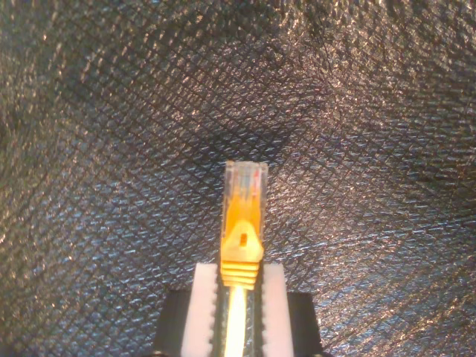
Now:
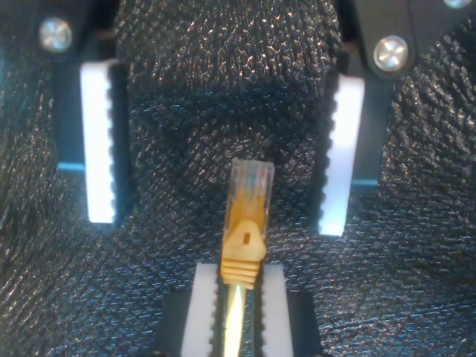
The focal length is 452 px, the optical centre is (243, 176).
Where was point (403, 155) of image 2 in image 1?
[412, 58]
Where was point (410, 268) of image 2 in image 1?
[414, 182]
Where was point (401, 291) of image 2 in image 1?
[402, 206]
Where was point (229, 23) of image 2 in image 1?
out of view
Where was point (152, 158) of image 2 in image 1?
[129, 63]
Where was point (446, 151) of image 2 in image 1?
[460, 52]
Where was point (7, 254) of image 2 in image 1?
out of view
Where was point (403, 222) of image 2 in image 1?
[408, 133]
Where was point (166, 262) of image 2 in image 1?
[148, 178]
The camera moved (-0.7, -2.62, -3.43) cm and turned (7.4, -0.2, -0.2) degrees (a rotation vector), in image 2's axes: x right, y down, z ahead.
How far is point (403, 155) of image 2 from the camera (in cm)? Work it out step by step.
Same point in image 1: (412, 58)
Lens distortion: small
With the camera's turn undone = (412, 58) rotated by (-7.4, 0.2, 0.2) degrees = (410, 119)
Parallax in y = 119 - 155 = -36 px
Pixels from centre = 119 - 176 = -57 px
Depth = (focal length × move down - pixels from centre × move ahead) / parallax = (452 × (-2.62) - (-57) × (-3.43)) / (-36) = (-1184.24 - 195.51) / (-36) = -1379.75 / (-36) = 38.3 cm
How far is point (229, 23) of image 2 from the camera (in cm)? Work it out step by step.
Same point in image 1: out of view, so can't triangulate
Estimated depth ≈ 42.1 cm
